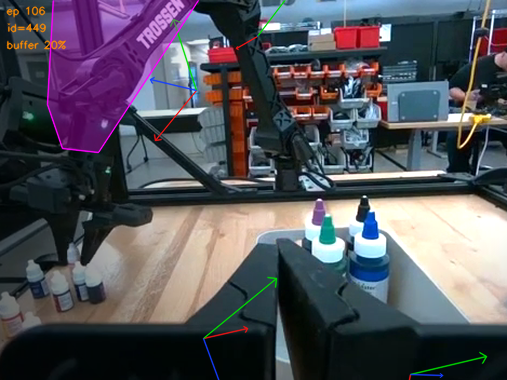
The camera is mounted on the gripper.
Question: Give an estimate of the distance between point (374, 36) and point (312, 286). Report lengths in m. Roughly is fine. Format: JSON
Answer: {"estimate_m": 2.3}

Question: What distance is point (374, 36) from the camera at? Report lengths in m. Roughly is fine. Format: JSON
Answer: {"estimate_m": 2.0}

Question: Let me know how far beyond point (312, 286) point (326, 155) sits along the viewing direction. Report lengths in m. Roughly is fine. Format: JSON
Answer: {"estimate_m": 2.2}

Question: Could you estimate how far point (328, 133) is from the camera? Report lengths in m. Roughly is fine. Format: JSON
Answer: {"estimate_m": 2.2}

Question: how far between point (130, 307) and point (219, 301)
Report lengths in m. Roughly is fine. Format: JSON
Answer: {"estimate_m": 0.4}

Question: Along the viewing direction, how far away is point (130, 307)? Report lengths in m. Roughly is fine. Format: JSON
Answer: {"estimate_m": 0.4}

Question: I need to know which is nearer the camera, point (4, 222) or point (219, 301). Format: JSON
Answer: {"estimate": "point (219, 301)"}

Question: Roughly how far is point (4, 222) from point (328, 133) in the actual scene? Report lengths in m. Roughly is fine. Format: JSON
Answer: {"estimate_m": 2.5}

